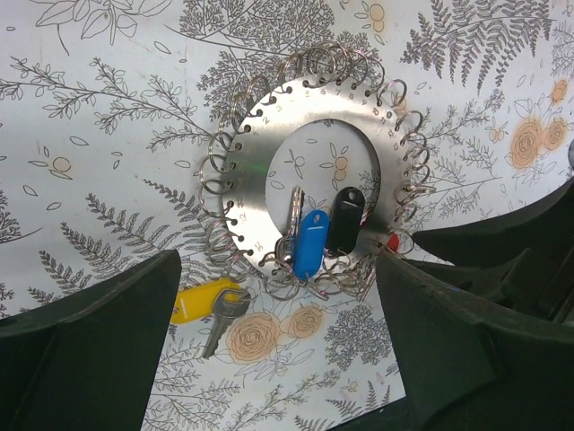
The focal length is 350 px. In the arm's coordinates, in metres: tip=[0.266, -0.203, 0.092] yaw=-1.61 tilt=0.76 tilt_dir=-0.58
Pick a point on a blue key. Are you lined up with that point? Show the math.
Blue key: pixel (314, 229)
Where the gripper would land if lowered vertically: (224, 221)
Gap right in the picture ≈ 0.055 m
Gap up in the picture ≈ -0.008 m
Picture right, in the arm's axes = (cos(yaw), sin(yaw)) = (cos(-1.61), sin(-1.61)) = (-0.039, -0.999)
Picture up, in the arm's axes = (-sin(yaw), cos(yaw)) = (0.999, -0.039)
Move = gap right × picture right + gap up × picture up = 0.055 × (-0.039, -0.999) + (-0.008) × (0.999, -0.039) = (-0.010, -0.055) m
Target = tip + move = (0.266, -0.203) + (-0.010, -0.055) = (0.256, -0.258) m
Length of the move = √((-0.010)² + (-0.055)²) = 0.056 m
Lined up (within 0.02 m)? 0.056 ≥ 0.02, so no
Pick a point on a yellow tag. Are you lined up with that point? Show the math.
Yellow tag: pixel (194, 303)
Where the gripper would land if lowered vertically: (224, 221)
Gap right in the picture ≈ -0.022 m
Gap up in the picture ≈ -0.049 m
Picture right, in the arm's axes = (cos(yaw), sin(yaw)) = (cos(-1.61), sin(-1.61)) = (-0.039, -0.999)
Picture up, in the arm's axes = (-sin(yaw), cos(yaw)) = (0.999, -0.039)
Move = gap right × picture right + gap up × picture up = -0.022 × (-0.039, -0.999) + (-0.049) × (0.999, -0.039) = (-0.048, 0.024) m
Target = tip + move = (0.266, -0.203) + (-0.048, 0.024) = (0.218, -0.179) m
Length of the move = √((-0.048)² + 0.024²) = 0.054 m
Lined up (within 0.02 m)? 0.054 ≥ 0.02, so no
